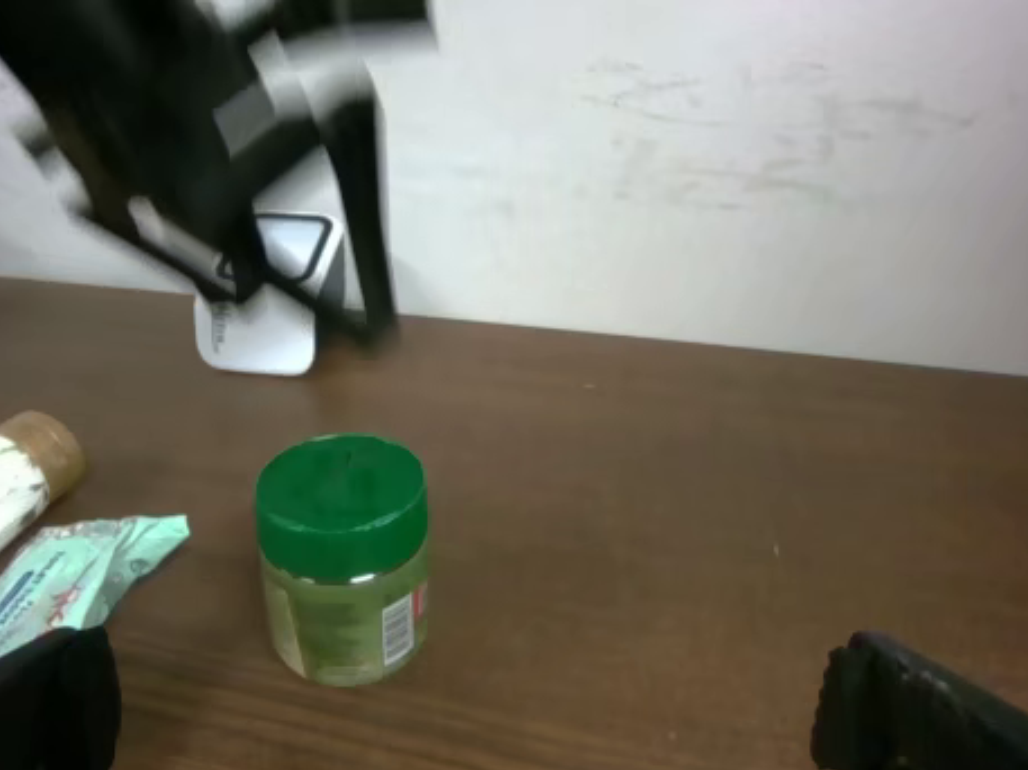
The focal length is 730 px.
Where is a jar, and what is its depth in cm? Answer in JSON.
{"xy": [340, 496], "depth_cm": 27.5}
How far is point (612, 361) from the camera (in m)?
0.579
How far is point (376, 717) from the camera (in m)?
0.287
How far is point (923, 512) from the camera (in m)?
0.415
